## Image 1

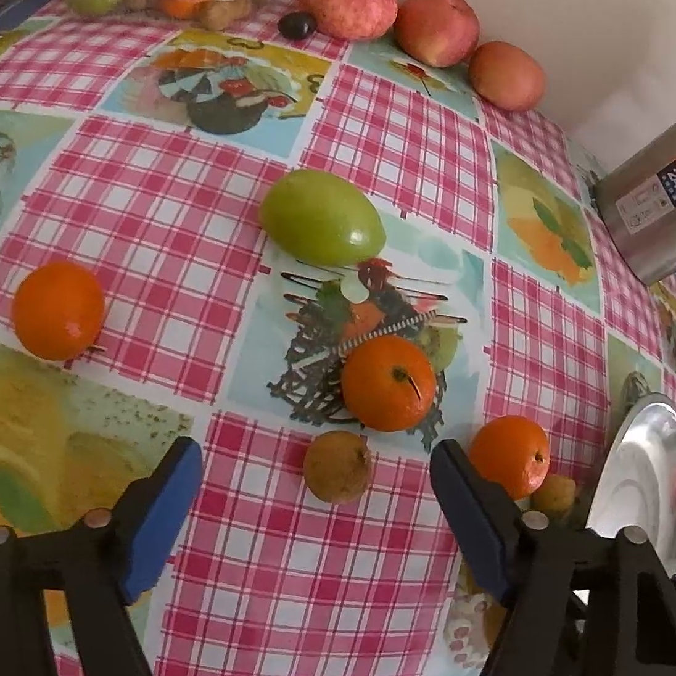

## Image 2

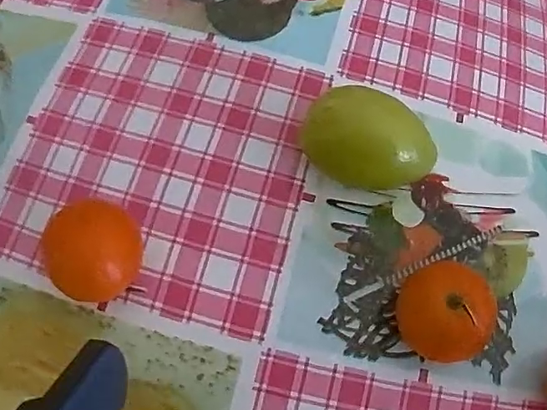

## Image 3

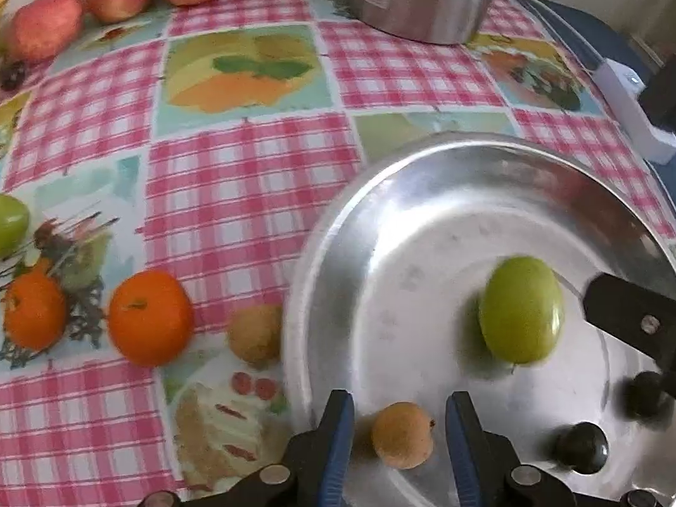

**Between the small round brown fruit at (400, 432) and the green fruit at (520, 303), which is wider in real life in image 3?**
The green fruit

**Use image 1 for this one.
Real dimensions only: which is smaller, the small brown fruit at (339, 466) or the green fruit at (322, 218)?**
The small brown fruit

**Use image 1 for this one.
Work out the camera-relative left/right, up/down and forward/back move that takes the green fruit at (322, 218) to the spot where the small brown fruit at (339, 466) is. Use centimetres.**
0.5cm to the right; 8.9cm down; 1.6cm back

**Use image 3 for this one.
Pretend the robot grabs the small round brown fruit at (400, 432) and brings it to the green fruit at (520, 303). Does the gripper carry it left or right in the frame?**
Right

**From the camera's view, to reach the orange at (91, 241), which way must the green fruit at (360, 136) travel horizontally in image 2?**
Left

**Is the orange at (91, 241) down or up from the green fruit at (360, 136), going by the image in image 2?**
Down

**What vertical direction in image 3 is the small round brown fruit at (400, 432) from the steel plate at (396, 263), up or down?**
Down

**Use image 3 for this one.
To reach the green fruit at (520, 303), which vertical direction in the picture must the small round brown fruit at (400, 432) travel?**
Up

